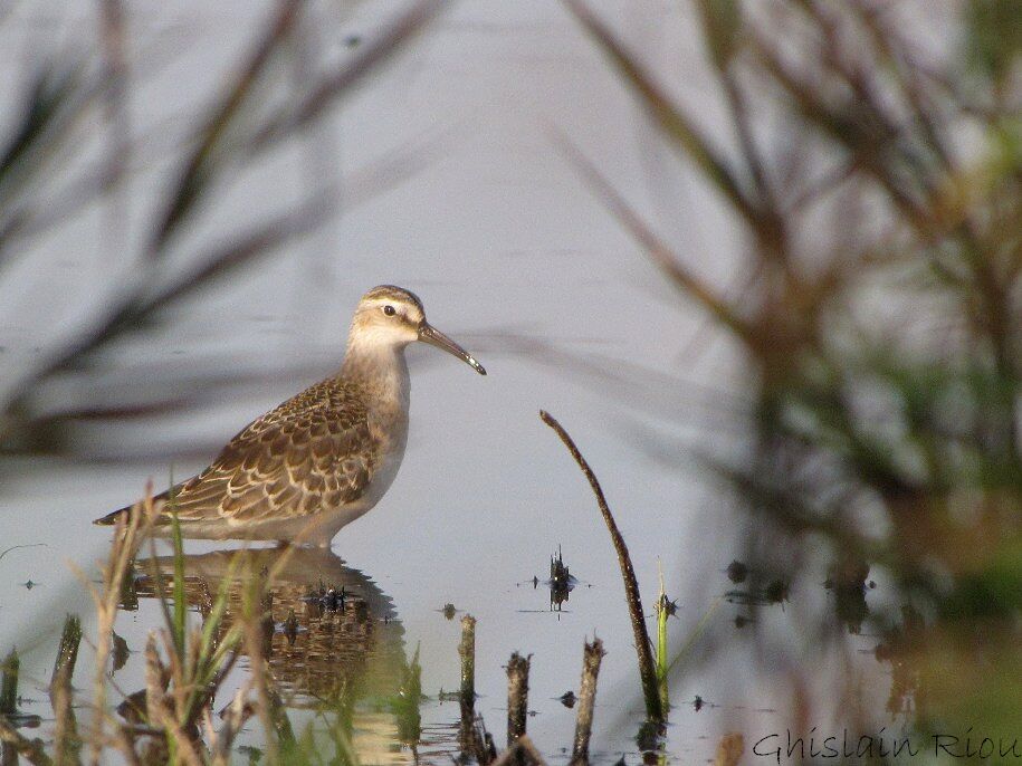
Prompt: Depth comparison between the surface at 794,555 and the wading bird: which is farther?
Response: the wading bird

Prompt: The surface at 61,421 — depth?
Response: Roughly 60.3 cm.

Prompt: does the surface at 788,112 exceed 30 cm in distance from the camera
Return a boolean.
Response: True

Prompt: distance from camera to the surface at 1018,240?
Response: 60.6 cm.

